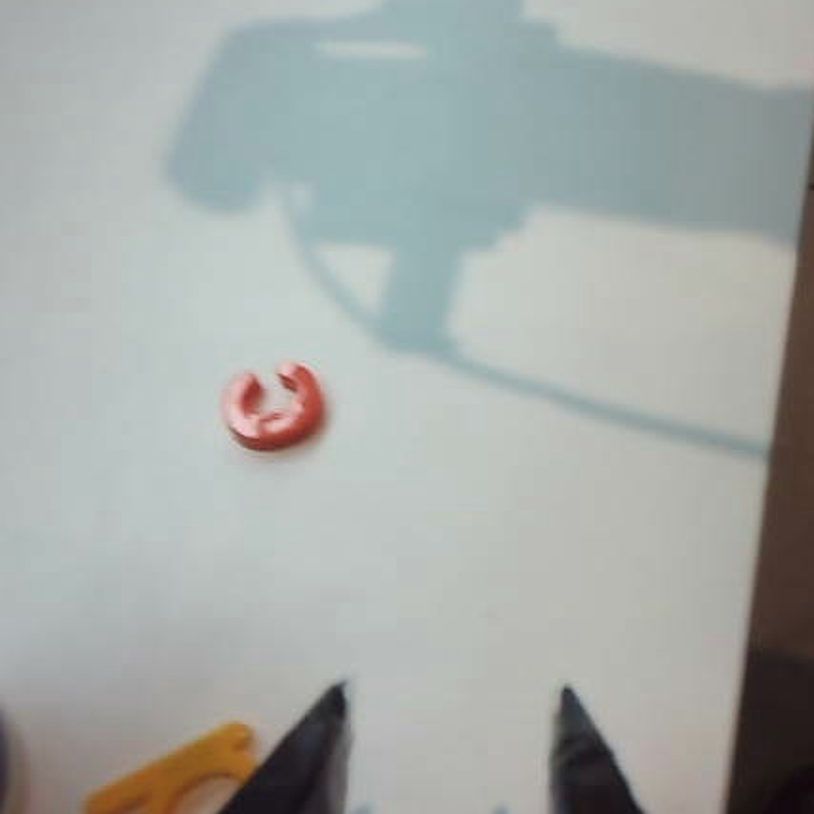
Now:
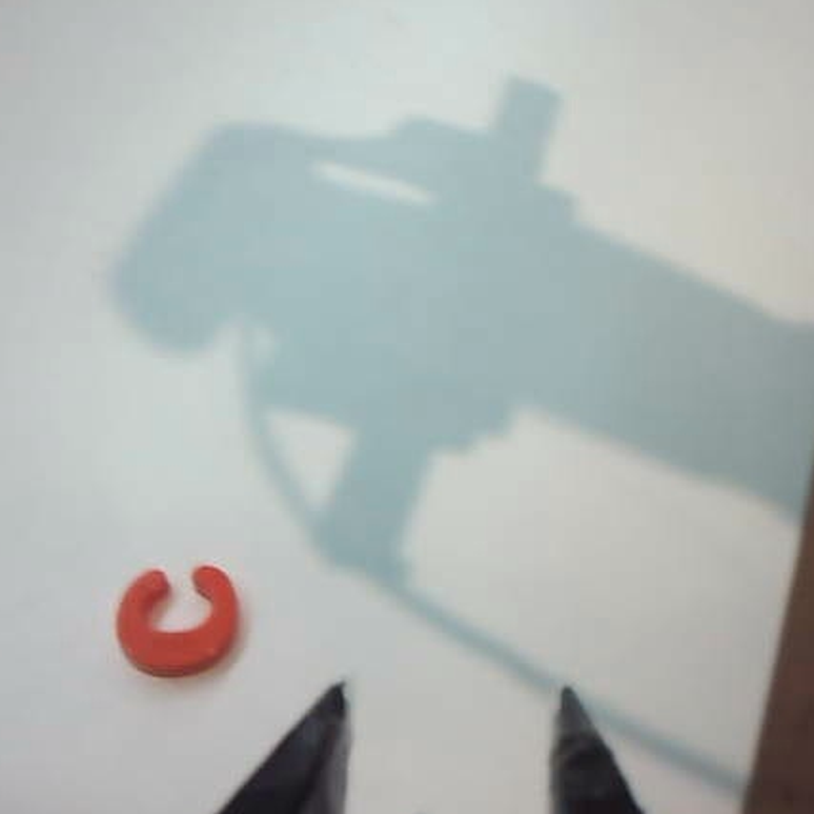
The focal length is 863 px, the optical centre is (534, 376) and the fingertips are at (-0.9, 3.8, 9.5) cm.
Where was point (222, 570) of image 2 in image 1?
[303, 365]
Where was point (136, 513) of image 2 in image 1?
[222, 336]
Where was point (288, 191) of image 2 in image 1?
[299, 70]
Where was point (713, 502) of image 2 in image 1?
[716, 248]
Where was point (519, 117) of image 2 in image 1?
out of view
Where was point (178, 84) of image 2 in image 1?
[187, 2]
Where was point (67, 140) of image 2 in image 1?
[102, 64]
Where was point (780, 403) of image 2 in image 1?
[767, 157]
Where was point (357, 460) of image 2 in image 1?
[397, 272]
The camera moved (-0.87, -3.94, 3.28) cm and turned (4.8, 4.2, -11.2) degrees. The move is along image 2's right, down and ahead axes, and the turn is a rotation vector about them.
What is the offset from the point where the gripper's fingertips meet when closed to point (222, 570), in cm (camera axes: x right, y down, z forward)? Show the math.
In image 1: (303, 365)
Lens distortion: small
Corrected for the turn = (303, 365) rotated by (-4.8, -4.2, 11.2) degrees = (234, 386)
Shift in y = 386 − 570 = -184 px
Pixels from centre = 386 − 376 = 10 px
Depth = (focal length × move down − pixels from centre × move ahead) / shift = (863 × (-3.94) − 10 × 3.28) / (-184) = (-3400.22 − 32.8) / (-184) = -3433.02 / (-184) = 18.7 cm
Right of the camera = (x − centre x) × depth / focal length = (222 − 534) × 18.7 / 863 = -6.8 cm
Down from the camera = (y − centre y) × depth / focal length = (570 − 376) × 18.7 / 863 = 4.2 cm
Offset = (right, down, depth) − fingertips = (-6.8, 4.2, 18.7) − (-0.9, 3.8, 9.5) = (-5.9, 0.4, 9.2) cm
If I closed now, would that point be between the fingertips? no
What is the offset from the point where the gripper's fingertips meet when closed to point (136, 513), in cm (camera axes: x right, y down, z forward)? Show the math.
In image 1: (222, 336)
Lens distortion: small
Corrected for the turn = (222, 336) rotated by (-4.8, -4.2, 11.2) degrees = (157, 340)
Shift in y = 340 − 513 = -173 px
Pixels from centre = 340 − 376 = -36 px
Depth = (focal length × move down − pixels from centre × move ahead) / shift = (863 × (-3.94) − (-36) × 3.28) / (-173) = (-3400.22 − (-118.08)) / (-173) = -3282.14 / (-173) = 19.0 cm
Right of the camera = (x − centre x) × depth / focal length = (136 − 534) × 19.0 / 863 = -8.8 cm
Down from the camera = (y − centre y) × depth / focal length = (513 − 376) × 19.0 / 863 = 3.0 cm
Offset = (right, down, depth) − fingertips = (-8.8, 3.0, 19.0) − (-0.9, 3.8, 9.5) = (-7.9, -0.8, 9.5) cm
If I closed now, would that point be between the fingertips? no
